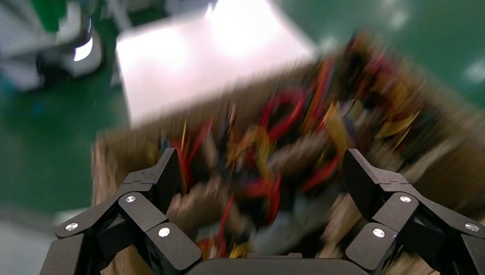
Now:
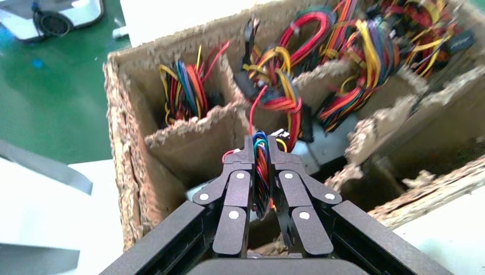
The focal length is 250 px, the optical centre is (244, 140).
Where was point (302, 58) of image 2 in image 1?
[283, 133]
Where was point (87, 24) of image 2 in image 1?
[87, 73]
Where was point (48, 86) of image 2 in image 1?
[45, 131]
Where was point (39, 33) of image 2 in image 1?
[40, 80]
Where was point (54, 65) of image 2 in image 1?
[53, 109]
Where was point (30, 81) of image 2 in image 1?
[27, 126]
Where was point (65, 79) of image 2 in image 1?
[62, 123]
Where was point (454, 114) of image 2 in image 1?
[432, 181]
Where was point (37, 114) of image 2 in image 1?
[31, 159]
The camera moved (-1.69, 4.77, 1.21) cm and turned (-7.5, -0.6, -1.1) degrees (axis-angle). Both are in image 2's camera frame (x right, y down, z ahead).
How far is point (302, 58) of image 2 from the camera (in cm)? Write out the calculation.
In image 1: (283, 133)
Lens distortion: small
With the camera's turn undone = (283, 133) rotated by (7.5, 0.6, 1.1) degrees = (287, 101)
Parallax in y = 101 − 58 = 43 px
Pixels from centre = 101 − 140 = -39 px
Depth = (focal length × move down − pixels from centre × move ahead) / parallax = (250 × 4.77 − (-39) × 1.21) / 43 = (1192.5 − (-47.19)) / 43 = 1239.69 / 43 = 28.8 cm
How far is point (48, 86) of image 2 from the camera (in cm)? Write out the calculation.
In image 1: (45, 131)
Lens distortion: small
With the camera's turn undone = (45, 131) rotated by (7.5, 0.6, 1.1) degrees = (47, 94)
Parallax in y = 94 − 86 = 8 px, too small to triangulate
Estimated depth ≈ 153.9 cm
